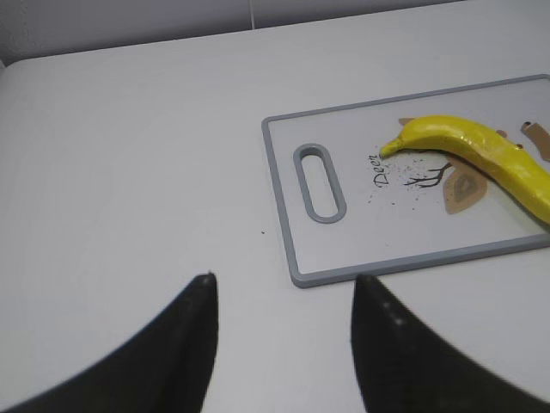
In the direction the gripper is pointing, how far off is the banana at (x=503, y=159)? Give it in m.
About 0.29 m, forward only.

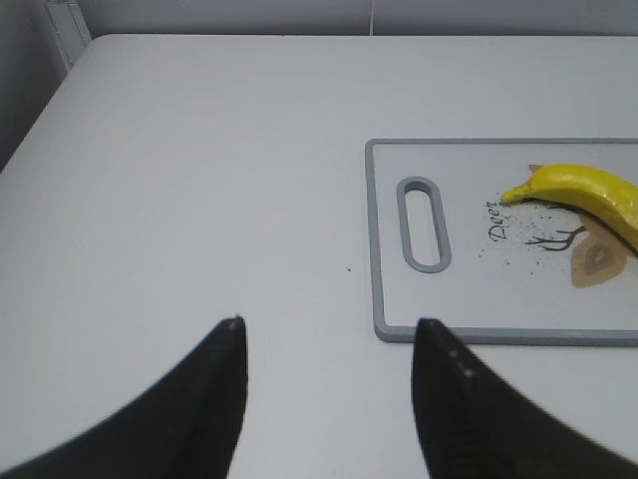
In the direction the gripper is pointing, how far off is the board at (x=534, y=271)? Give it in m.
About 0.26 m, forward only.

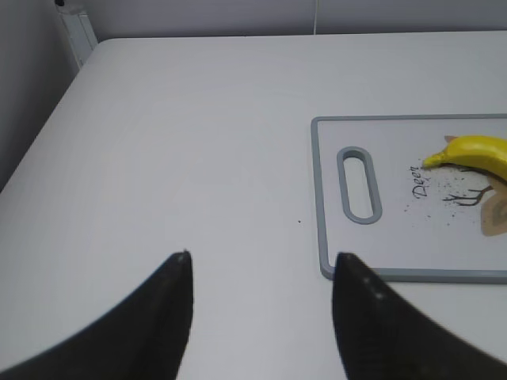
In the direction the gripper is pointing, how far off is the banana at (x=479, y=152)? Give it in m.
About 0.30 m, forward only.

